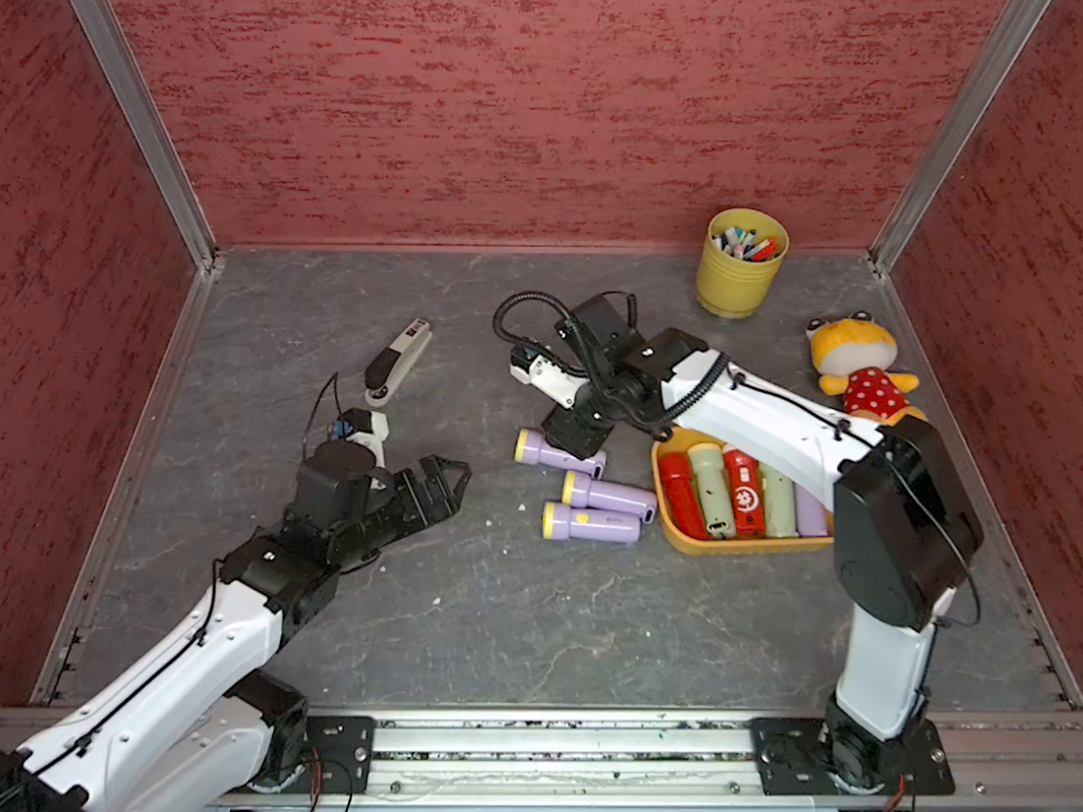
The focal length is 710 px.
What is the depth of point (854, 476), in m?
0.492
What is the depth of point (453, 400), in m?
1.050
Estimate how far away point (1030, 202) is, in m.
0.931
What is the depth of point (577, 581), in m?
0.879
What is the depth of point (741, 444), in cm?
59.0
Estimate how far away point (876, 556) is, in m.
0.490
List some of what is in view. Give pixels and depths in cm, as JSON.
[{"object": "yellow-green pen cup", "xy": [741, 256], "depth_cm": 105.0}, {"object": "grey white stapler", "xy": [412, 343], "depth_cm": 106.7}]
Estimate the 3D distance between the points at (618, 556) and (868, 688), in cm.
33.0
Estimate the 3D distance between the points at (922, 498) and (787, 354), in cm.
58.3
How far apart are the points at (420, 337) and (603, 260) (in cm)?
35.5
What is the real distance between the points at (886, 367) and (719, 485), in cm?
32.1
